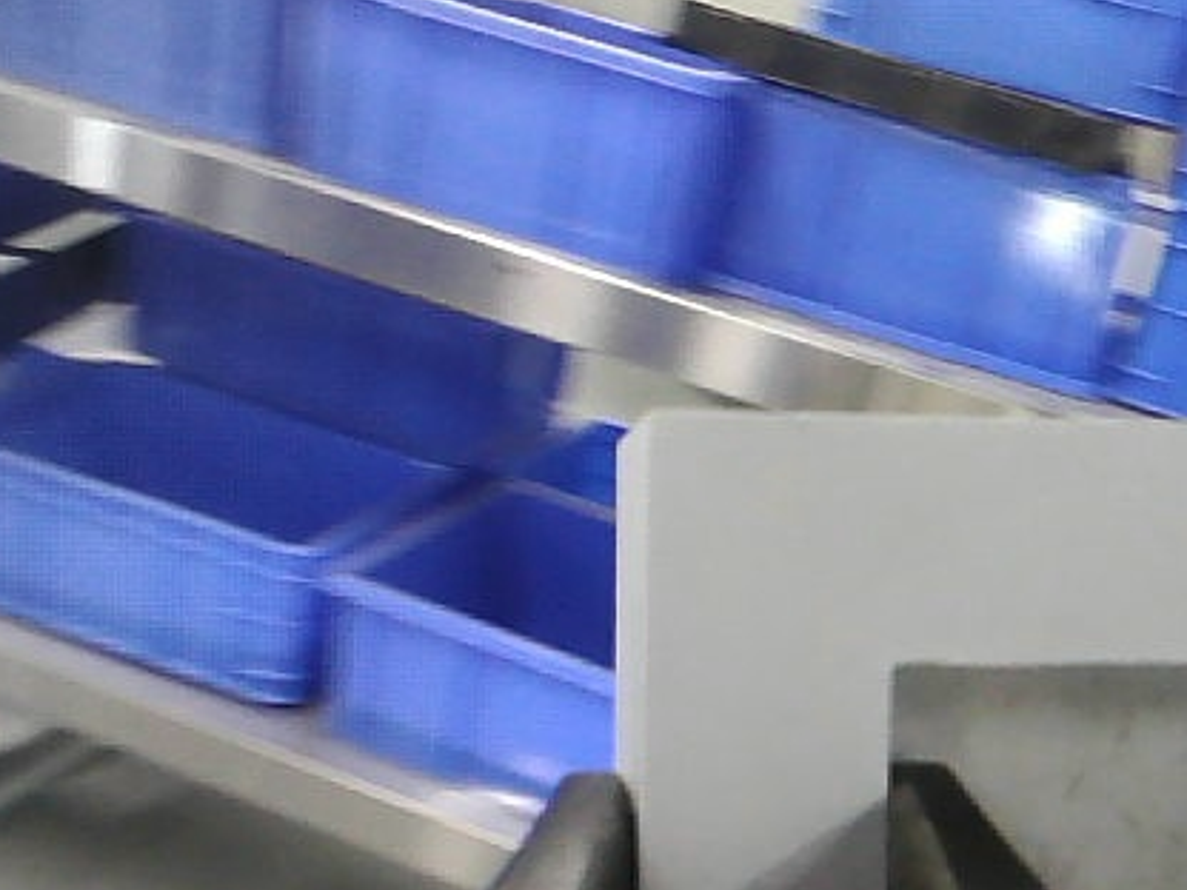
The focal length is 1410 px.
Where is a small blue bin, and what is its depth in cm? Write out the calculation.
Location: (537, 121)
Edge pixels: (291, 52), (727, 176)
Apparent size = sqrt((727 - 291)**2 + (176 - 52)**2) = 453 px
Actual size ~ 35.7 cm
Distance = focal length * actual size / apparent size = 1410 * 35.7 / 453 = 111.1 cm
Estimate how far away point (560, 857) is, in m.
0.101
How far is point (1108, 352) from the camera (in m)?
1.104
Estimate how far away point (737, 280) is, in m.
1.184
